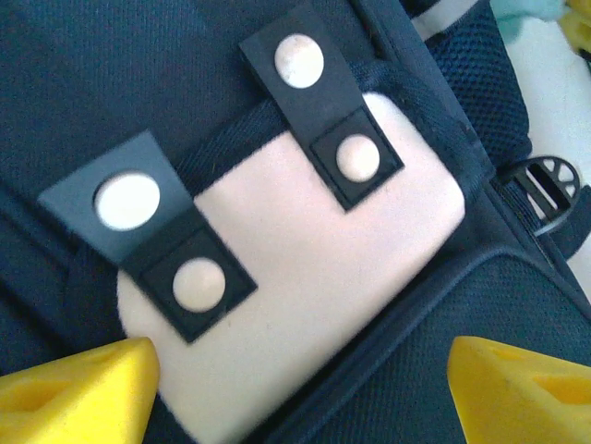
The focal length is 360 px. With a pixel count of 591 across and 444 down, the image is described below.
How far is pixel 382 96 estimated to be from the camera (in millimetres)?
119

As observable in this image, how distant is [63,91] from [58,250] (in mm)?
40

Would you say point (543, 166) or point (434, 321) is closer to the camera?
point (434, 321)

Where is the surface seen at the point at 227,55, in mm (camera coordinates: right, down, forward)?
(-20, -49, 106)

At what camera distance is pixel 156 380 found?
0.092 meters

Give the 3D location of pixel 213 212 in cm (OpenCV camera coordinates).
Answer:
(-2.2, -0.2, 9.8)

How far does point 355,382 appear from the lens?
0.099m

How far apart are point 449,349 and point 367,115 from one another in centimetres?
7.7

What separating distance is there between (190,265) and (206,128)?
0.128 feet

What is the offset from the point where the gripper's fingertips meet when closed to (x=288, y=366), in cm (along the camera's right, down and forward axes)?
(-0.4, 0.5, 0.7)

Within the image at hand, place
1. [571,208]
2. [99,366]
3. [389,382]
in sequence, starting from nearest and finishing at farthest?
[99,366]
[389,382]
[571,208]

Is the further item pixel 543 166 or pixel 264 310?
pixel 543 166

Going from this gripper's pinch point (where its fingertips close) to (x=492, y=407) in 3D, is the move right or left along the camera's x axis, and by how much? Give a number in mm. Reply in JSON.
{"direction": "right", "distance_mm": 39}

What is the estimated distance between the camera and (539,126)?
281 mm

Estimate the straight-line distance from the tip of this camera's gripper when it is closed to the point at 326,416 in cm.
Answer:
1.8

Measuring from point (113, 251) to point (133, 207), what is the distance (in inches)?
0.45

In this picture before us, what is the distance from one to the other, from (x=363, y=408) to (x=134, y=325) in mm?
65

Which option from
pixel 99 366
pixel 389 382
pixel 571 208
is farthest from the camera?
pixel 571 208

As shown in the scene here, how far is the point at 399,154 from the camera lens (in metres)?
0.118

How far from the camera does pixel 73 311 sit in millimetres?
88

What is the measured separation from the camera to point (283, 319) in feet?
0.334

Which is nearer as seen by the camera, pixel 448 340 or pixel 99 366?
pixel 99 366

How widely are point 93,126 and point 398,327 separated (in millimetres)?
100

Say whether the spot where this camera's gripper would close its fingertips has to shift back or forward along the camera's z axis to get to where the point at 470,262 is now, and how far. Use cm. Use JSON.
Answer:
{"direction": "forward", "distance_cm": 2.6}

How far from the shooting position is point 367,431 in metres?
0.099

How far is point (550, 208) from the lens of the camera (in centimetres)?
16.8

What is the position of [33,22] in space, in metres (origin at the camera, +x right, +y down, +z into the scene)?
(-0.064, -0.048, 0.088)
